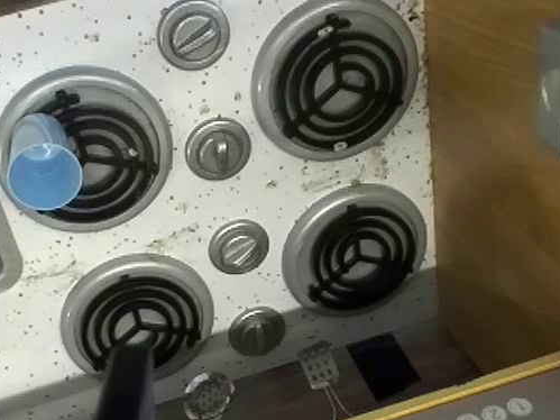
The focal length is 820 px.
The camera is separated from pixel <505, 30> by 54 centimetres.
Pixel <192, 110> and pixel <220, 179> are 6 centimetres apart.
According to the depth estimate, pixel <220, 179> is 67 centimetres from the camera.
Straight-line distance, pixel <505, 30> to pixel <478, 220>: 16 centimetres.
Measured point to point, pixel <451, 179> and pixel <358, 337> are 19 centimetres apart.
